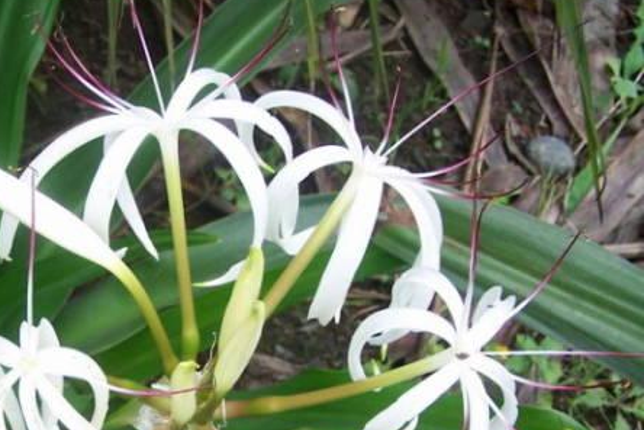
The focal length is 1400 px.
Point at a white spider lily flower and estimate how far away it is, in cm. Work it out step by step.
Location: (161, 127)
Edges: (5, 214), (277, 121)
Size in the image = √((277 − 5)² + (214 − 121)²) = 287 px
True size ≈ 9.1 cm
Distance from the camera = focal length × true size / size in the image = 1400 × 9.1 / 287 = 44.4 cm
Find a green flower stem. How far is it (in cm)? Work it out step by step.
Location: (179, 243)
Edges: (170, 138), (190, 359)
Size in the image = √((190 − 170)² + (359 − 138)²) = 222 px
True size ≈ 7.1 cm
Distance from the camera = focal length × true size / size in the image = 1400 × 7.1 / 222 = 44.8 cm
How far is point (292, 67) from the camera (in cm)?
77.6
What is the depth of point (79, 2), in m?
0.78
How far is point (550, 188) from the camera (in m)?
0.79
